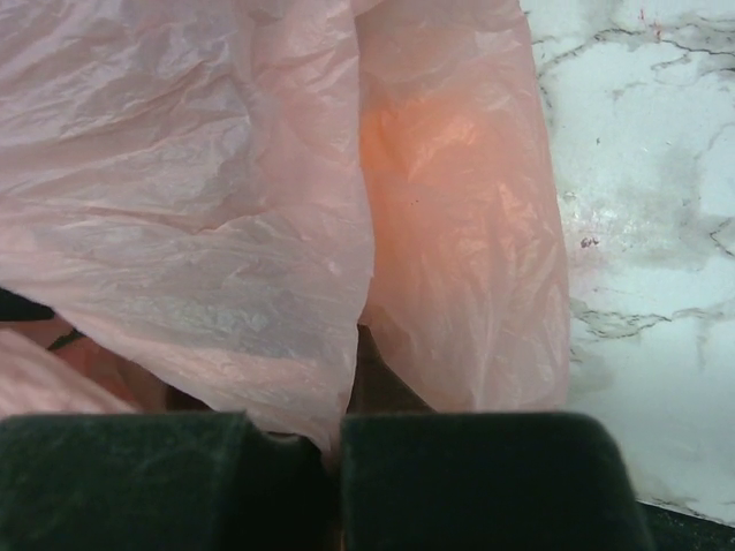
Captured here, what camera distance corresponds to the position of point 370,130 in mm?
200

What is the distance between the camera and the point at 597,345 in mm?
197

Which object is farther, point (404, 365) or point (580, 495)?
point (404, 365)

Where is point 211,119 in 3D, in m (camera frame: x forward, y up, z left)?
(0.174, 0.060, 0.060)

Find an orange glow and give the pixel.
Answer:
(401, 137)

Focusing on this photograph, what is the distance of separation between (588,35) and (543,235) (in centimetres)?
9.0

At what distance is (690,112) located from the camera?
190 millimetres

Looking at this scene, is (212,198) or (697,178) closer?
(212,198)

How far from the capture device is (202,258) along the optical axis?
0.15 metres

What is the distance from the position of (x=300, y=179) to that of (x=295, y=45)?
5.2cm

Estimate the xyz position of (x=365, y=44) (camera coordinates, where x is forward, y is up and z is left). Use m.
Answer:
(0.191, 0.098, 0.001)

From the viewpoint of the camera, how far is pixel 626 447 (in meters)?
0.20

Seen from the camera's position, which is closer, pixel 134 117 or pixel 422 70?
pixel 134 117

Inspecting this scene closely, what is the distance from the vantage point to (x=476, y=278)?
18.5 cm

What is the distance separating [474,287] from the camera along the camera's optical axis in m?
0.18

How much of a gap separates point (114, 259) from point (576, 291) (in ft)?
0.60

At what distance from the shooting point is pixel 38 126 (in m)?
0.16

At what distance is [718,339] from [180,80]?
245 millimetres
